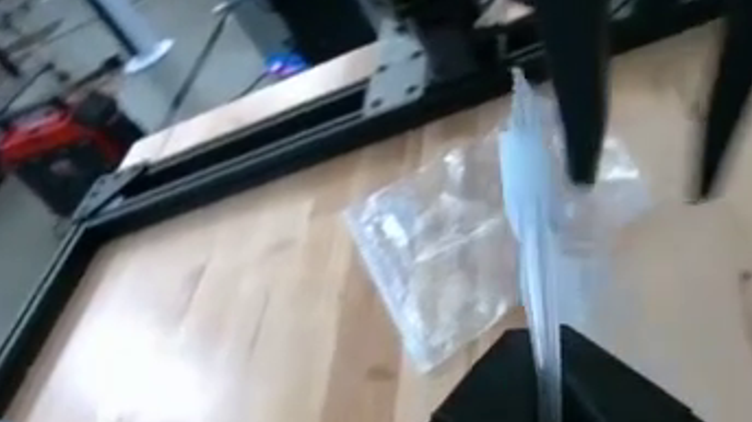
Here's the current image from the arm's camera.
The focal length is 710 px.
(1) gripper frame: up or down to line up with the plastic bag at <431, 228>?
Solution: down
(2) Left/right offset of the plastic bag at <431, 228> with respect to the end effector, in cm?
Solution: left 4.0 centimetres
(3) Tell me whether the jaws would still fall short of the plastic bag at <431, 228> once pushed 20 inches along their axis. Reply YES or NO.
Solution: NO
